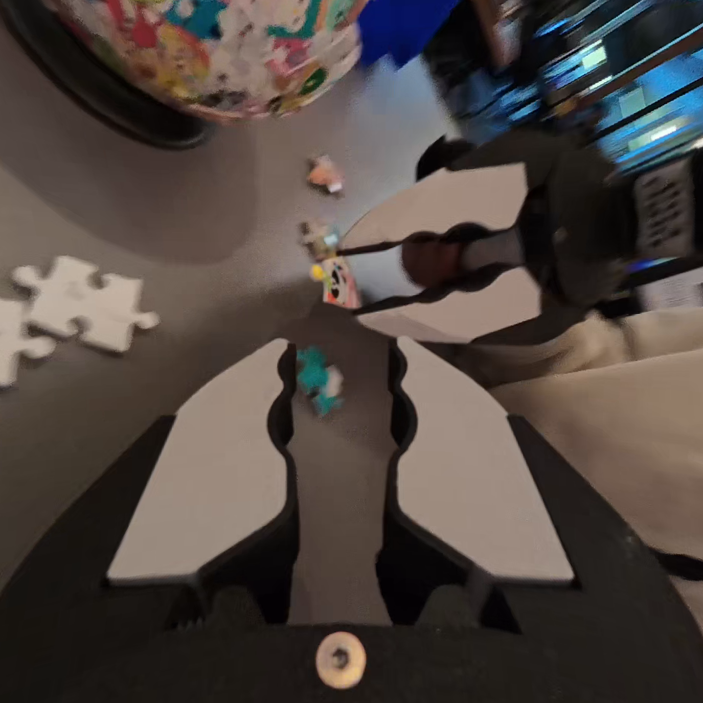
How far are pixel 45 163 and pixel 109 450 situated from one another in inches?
3.82

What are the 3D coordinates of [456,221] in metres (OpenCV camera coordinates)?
(0.044, -0.054, 0.177)

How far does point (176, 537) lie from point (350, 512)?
151 mm

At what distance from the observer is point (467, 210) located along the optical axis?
17.9 cm

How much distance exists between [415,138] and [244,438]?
478 millimetres

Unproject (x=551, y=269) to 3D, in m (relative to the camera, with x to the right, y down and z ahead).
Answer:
(0.095, -0.038, 0.199)

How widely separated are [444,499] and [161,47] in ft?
0.479

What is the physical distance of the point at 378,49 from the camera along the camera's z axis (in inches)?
15.28

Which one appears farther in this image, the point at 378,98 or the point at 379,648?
the point at 378,98

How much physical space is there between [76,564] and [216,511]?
21mm

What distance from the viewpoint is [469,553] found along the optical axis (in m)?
0.063

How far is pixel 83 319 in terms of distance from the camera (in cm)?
13.0

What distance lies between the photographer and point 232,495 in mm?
73

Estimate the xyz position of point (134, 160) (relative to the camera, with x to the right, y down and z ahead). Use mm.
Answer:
(-87, -75, 168)

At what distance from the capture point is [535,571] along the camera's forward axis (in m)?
0.061

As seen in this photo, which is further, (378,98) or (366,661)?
(378,98)

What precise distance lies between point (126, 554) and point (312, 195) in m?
0.242

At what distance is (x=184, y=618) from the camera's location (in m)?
0.059

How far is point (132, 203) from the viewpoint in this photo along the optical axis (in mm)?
160

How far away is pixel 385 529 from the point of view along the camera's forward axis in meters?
0.076
